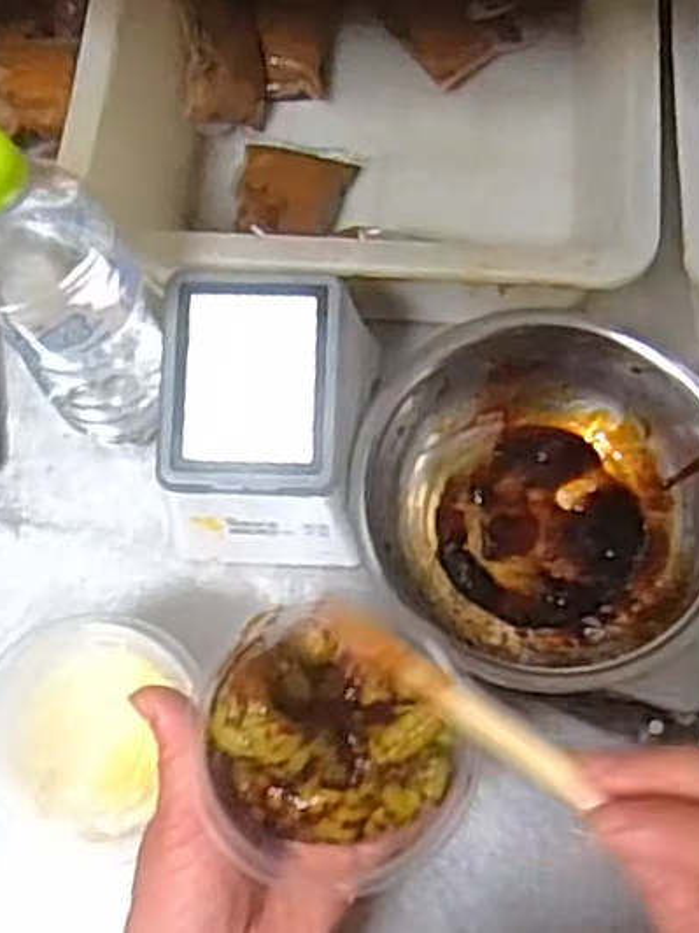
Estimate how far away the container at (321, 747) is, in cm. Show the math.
Endpoints: (214, 673), (421, 862)
Actual size: about 10.4 cm
Apparent size = sqrt((421 - 214)^2 + (862 - 673)^2) = 280 px
Focal length: about 1100 px
Depth = focal length * actual size / apparent size = 1100 * 10.4 / 280 = 40.9 cm
